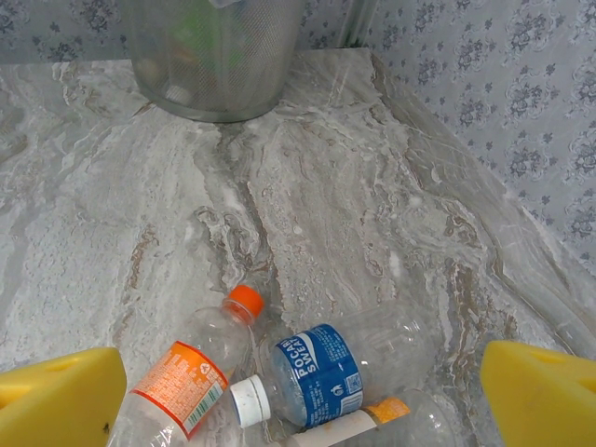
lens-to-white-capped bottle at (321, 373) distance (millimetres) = 254
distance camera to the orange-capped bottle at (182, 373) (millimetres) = 236
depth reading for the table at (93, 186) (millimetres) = 380
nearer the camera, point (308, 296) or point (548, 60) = point (308, 296)
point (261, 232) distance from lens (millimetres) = 392
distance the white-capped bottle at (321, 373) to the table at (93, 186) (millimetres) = 301
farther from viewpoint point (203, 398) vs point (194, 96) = point (194, 96)
